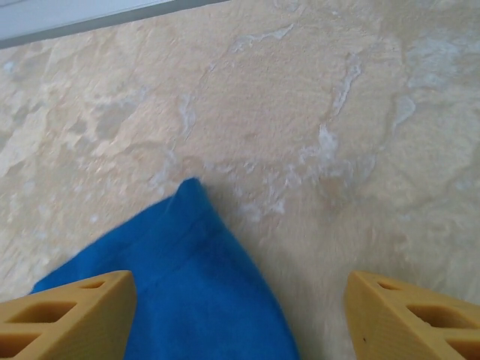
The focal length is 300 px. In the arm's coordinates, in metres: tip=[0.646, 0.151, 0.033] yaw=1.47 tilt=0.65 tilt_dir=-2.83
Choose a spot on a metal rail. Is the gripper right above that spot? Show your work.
Metal rail: at (76, 18)
Where the gripper would land: (247, 279)
Error right in the picture ~ -0.090 m
Error up in the picture ~ 0.120 m
Picture right, in the arm's axes = (cos(yaw), sin(yaw)) = (cos(1.47), sin(1.47)) = (0.101, 0.995)
Picture up, in the arm's axes = (-sin(yaw), cos(yaw)) = (-0.995, 0.101)
Move = error right * picture right + error up * picture up = -0.090 * (0.101, 0.995) + 0.120 * (-0.995, 0.101) = (-0.128, -0.077) m
New position = tip + move = (0.646, 0.151) + (-0.128, -0.077) = (0.518, 0.074) m
Distance to move = sqrt((-0.128)**2 + (-0.077)**2) = 0.149 m
Lined up (within 0.02 m)? 0.149 >= 0.02, so no
